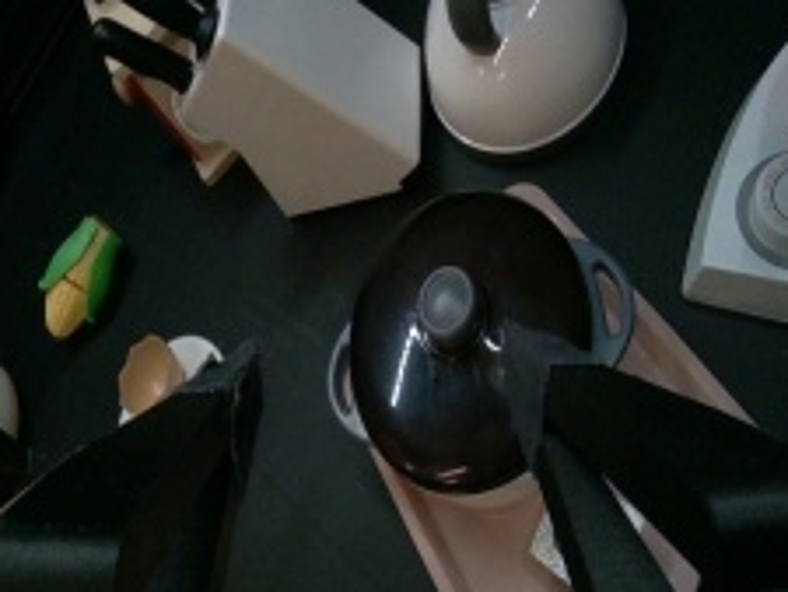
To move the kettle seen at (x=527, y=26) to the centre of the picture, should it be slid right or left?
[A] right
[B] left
B
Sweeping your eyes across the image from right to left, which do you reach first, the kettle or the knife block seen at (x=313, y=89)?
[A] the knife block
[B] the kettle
B
